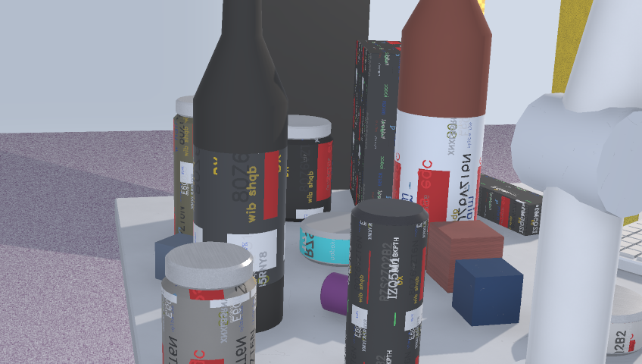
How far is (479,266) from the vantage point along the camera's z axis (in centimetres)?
73.5

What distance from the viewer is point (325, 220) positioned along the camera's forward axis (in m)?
0.882

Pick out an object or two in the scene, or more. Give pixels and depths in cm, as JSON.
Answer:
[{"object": "block", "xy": [459, 246], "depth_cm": 78.1}, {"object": "cube", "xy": [487, 291], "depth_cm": 71.4}]

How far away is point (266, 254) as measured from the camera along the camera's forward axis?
67.9 centimetres

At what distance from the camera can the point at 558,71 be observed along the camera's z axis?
5485 millimetres

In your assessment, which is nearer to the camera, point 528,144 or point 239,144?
point 528,144

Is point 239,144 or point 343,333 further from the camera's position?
point 343,333

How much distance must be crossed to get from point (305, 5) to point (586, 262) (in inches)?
85.82

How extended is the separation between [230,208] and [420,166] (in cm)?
23.9

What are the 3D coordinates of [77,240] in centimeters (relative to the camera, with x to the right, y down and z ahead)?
(-88.0, 21.2, 306.3)

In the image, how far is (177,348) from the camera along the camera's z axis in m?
0.569

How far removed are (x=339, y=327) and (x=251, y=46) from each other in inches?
9.54

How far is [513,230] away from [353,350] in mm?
450

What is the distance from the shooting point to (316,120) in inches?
39.43

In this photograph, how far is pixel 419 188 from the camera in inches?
32.78

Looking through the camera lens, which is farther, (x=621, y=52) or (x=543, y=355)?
(x=543, y=355)

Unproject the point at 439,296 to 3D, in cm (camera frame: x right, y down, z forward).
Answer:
(10.9, 10.6, 78.1)

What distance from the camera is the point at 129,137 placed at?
4842mm
